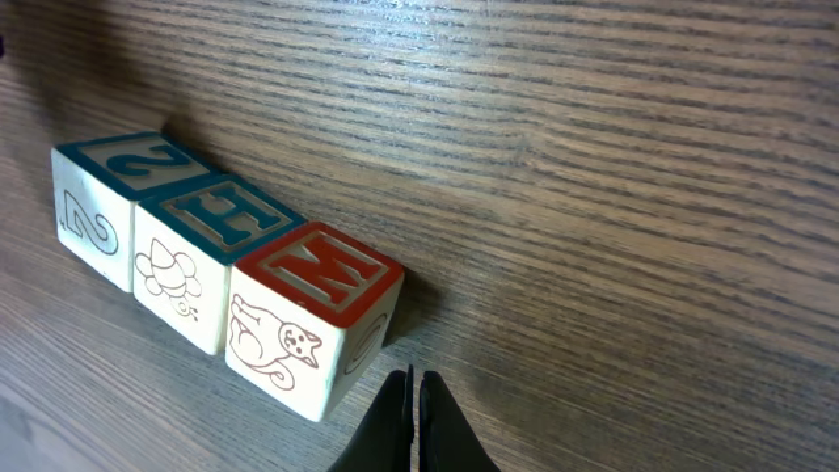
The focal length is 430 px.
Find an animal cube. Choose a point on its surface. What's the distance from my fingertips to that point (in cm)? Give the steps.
Where the fingertips would meet: at (414, 390), depth ≈ 9.5 cm
Animal cube: at (316, 283), depth ≈ 9.2 cm
Forward = object depth - fingertip depth = 9.2 - 9.5 = -0.3 cm
Right of the fingertips ≈ -2.1 cm
Down from the fingertips ≈ -2.4 cm
Total distance = √(forward² + right² + down²) = √((-0.3)² + (-2.1)² + (-2.4)²) = 3.2 cm
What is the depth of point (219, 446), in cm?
18.4
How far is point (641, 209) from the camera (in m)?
0.080
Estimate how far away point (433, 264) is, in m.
0.104
